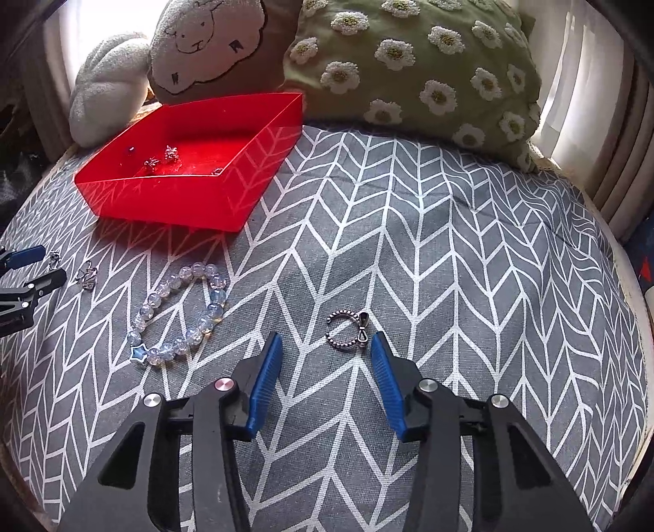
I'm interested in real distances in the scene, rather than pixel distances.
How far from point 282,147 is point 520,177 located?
30.7 cm

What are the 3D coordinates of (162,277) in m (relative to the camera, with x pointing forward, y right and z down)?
(0.150, -0.115, 0.003)

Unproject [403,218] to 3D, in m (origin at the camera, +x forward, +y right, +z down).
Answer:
(0.176, 0.057, -0.039)

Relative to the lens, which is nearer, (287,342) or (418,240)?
(287,342)

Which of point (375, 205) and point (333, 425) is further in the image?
point (375, 205)

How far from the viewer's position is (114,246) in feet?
0.549

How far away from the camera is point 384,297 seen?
0.146m

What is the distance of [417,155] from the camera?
24.2 centimetres

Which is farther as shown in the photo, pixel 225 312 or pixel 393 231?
pixel 393 231

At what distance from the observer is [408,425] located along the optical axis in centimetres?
6.2

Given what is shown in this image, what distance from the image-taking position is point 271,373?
9.5 cm

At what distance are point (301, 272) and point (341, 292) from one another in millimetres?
27

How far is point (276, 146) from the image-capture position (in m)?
0.201

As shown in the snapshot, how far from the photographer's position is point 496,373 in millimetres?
114

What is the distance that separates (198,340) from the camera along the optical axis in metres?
0.123

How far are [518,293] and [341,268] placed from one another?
130mm

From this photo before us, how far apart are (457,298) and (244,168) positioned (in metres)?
0.165

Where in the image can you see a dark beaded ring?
(348, 331)
